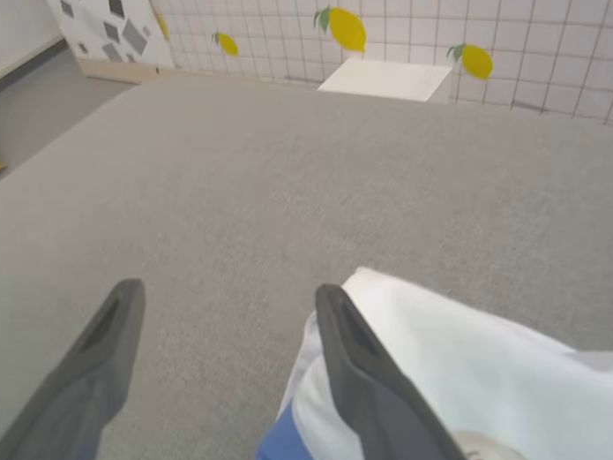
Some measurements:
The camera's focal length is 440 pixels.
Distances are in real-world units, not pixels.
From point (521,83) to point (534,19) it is 10.7 centimetres.
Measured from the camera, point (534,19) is 77.7 centimetres away.
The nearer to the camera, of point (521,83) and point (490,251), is point (490,251).
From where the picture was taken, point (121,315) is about 8.7 centimetres away.
